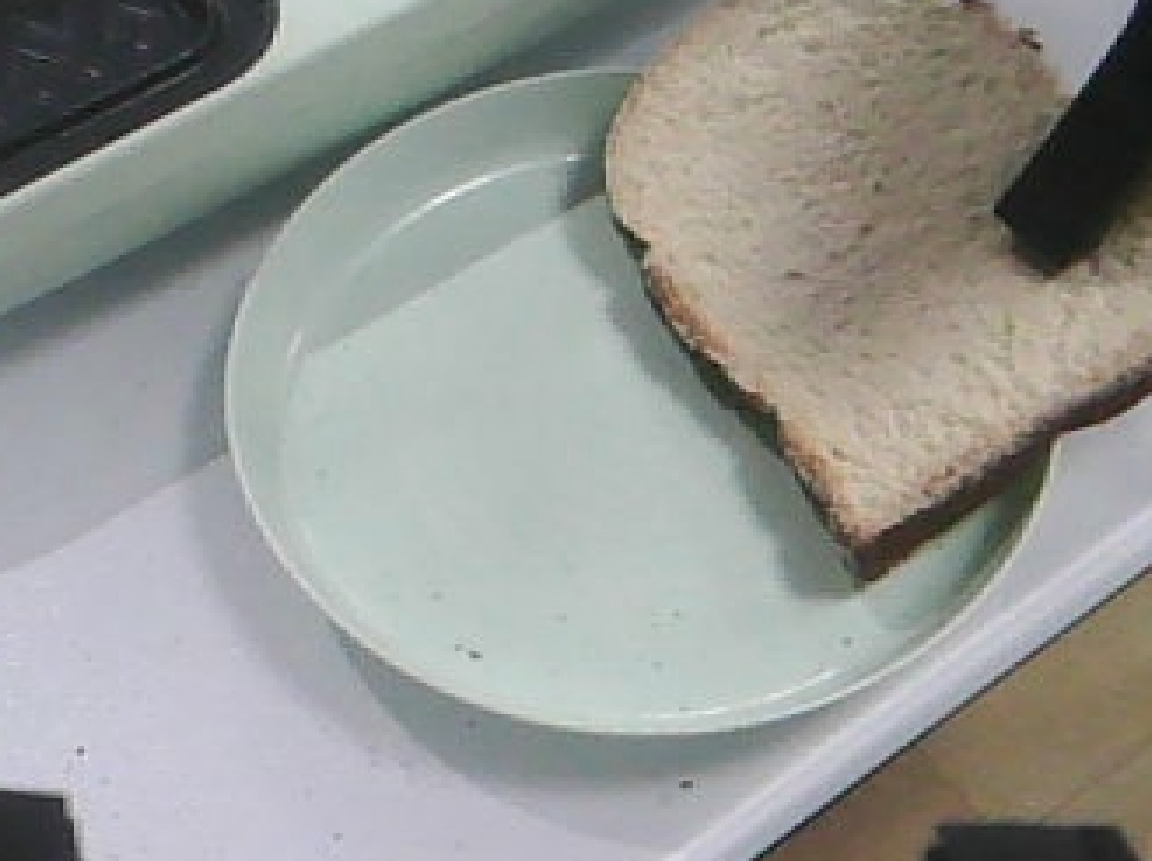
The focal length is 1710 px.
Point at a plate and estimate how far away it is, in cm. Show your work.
Pixel: (491, 467)
Edges: (315, 192), (845, 691)
Apparent size = √((845 - 315)² + (691 - 192)²) = 728 px
Actual size ≈ 17.2 cm
Distance from the camera = focal length × actual size / apparent size = 1710 × 17.2 / 728 = 40.4 cm
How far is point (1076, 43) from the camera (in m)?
0.46
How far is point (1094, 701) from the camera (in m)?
1.22
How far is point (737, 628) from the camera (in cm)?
36.5
